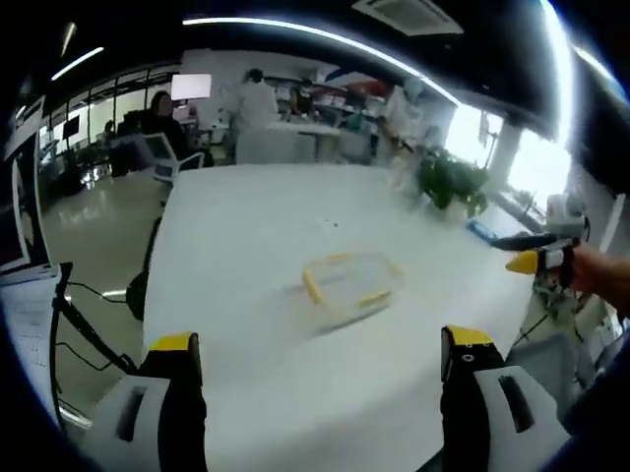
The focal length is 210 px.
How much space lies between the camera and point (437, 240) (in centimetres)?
65.6

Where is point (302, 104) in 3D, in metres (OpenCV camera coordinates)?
(-0.367, -2.640, 3.584)

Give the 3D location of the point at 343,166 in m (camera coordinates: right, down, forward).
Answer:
(0.132, -0.418, 1.202)

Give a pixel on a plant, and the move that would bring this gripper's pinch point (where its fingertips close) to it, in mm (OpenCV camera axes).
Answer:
[451, 184], offset (533, -262, 588)

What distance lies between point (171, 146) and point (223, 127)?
45.13 inches

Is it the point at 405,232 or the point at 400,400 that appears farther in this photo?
the point at 405,232

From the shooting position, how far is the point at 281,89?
360.2 centimetres

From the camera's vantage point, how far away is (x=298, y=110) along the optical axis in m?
3.621

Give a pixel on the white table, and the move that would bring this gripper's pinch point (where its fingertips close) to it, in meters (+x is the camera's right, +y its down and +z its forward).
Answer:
(255,226), offset (-0.174, -0.077, 0.420)

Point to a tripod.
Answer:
(84,329)

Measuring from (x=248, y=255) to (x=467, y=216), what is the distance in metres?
0.951

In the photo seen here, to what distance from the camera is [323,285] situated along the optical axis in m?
0.416

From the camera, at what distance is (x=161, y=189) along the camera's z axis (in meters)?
1.895

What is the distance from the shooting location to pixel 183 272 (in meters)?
0.366

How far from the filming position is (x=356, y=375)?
0.268 m

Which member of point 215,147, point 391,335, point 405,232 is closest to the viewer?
point 391,335

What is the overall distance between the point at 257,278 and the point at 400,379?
0.326 m

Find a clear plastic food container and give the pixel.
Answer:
(351, 289)

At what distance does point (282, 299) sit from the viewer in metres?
0.370

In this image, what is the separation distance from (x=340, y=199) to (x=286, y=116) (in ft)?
12.432

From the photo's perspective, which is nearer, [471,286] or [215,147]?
[471,286]
